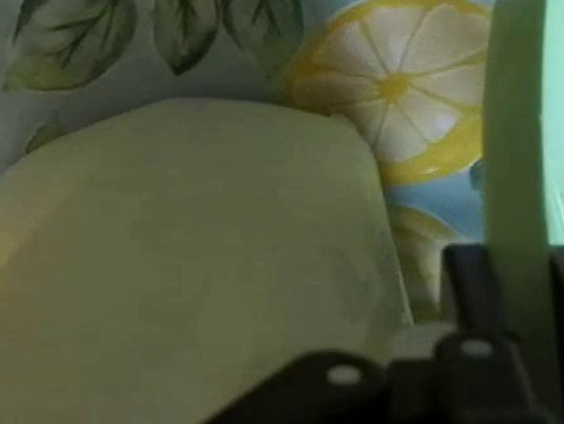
In this photo, does the surface at [462, 308] lie less than 7.3 inches from the point the shot was taken from? True or false?
True
how far is the surface at [522, 409] from the surface at [475, 379] in real life
Around 0.5 inches
distance from camera to the surface at [475, 379]?
Around 4.7 inches
In this photo, does the surface at [426, 259] lie less than 10 inches from the point the shot was taken from? True or false?
False
Tell me whether the surface at [253, 1] is closer to the camera than the surface at [450, 268]. True or false?
False
The surface at [357, 18] is how far from the camera?
Around 11.4 inches
Can you measure the surface at [426, 259] to the surface at [357, 18]?
Around 4.1 inches
